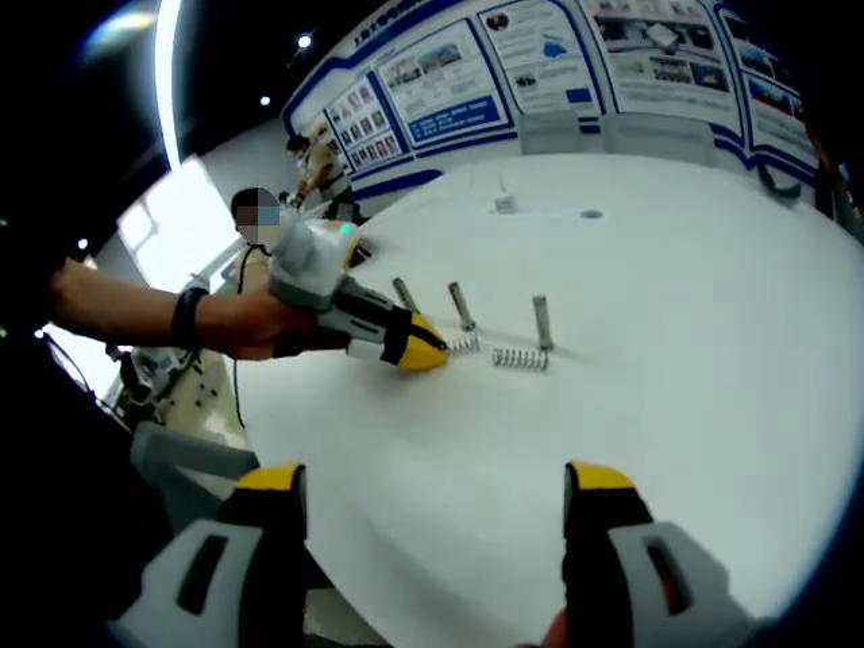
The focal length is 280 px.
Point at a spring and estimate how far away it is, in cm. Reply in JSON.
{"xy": [517, 358], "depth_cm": 25.1}
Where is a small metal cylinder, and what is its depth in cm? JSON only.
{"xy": [469, 324], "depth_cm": 30.4}
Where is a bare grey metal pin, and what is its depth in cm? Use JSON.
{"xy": [400, 286], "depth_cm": 33.1}
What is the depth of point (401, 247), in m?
0.560
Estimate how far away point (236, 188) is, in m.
3.010
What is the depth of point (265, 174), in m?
3.264
